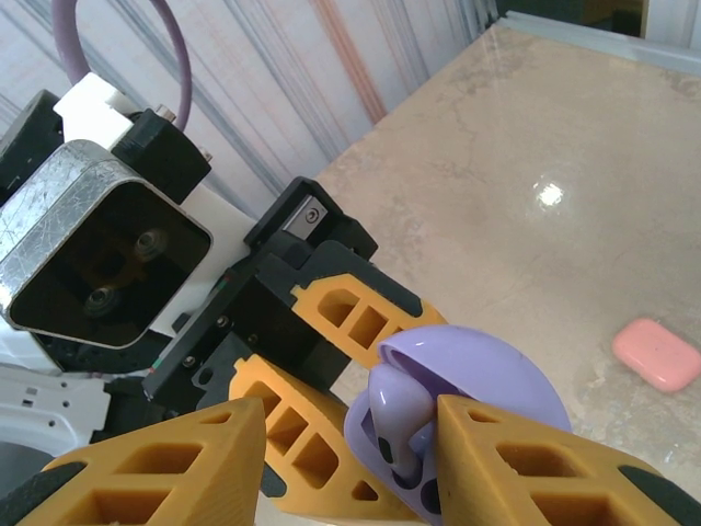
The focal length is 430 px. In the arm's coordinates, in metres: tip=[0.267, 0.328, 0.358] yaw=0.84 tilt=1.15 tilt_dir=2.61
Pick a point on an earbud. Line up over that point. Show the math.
Earbud: pixel (402, 406)
Spot straight below the gripper: (361, 423)
Gap right in the picture ≈ 0.013 m
Gap up in the picture ≈ -0.001 m
Picture right, in the arm's axes = (cos(yaw), sin(yaw)) = (cos(0.84), sin(0.84)) = (0.667, 0.745)
Picture up, in the arm's axes = (-sin(yaw), cos(yaw)) = (-0.745, 0.667)
Move = gap right × picture right + gap up × picture up = 0.013 × (0.667, 0.745) + (-0.001) × (-0.745, 0.667) = (0.009, 0.009) m
New position = tip + move = (0.267, 0.328) + (0.009, 0.009) = (0.276, 0.337) m
Distance to move = √(0.009² + 0.009²) = 0.013 m
Already lined up (within 0.02 m)? 0.013 < 0.02, so yes
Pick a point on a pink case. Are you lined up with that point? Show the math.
Pink case: pixel (655, 353)
Spot straight below the gripper: (361, 423)
Gap right in the picture ≈ 0.136 m
Gap up in the picture ≈ 0.123 m
Picture right, in the arm's axes = (cos(yaw), sin(yaw)) = (cos(0.84), sin(0.84)) = (0.667, 0.745)
Picture up, in the arm's axes = (-sin(yaw), cos(yaw)) = (-0.745, 0.667)
Move = gap right × picture right + gap up × picture up = 0.136 × (0.667, 0.745) + 0.123 × (-0.745, 0.667) = (-0.001, 0.183) m
New position = tip + move = (0.267, 0.328) + (-0.001, 0.183) = (0.266, 0.511) m
Distance to move = √((-0.001)² + 0.183²) = 0.183 m
Lined up (within 0.02 m)? 0.183 ≥ 0.02, so no
